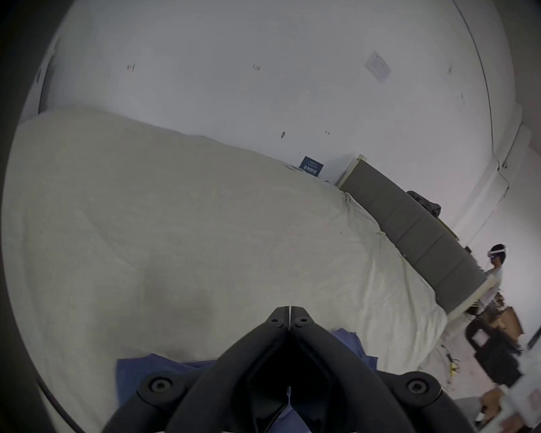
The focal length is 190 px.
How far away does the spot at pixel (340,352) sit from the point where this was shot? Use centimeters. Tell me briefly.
About 5.8 centimetres from the camera.
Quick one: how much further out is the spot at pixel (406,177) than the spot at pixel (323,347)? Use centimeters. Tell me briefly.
Depth difference is 155.6 centimetres.
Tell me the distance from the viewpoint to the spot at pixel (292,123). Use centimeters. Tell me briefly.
I'd say 104.7 centimetres.
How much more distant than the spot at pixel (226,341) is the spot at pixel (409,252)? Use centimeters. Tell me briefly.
Close to 54.3 centimetres.
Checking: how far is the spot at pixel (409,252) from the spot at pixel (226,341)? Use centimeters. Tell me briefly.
~94.6 centimetres
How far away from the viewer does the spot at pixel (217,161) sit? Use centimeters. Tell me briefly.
I'd say 71.3 centimetres.
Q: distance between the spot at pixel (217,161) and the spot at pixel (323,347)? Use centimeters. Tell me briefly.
Looks like 74.3 centimetres.
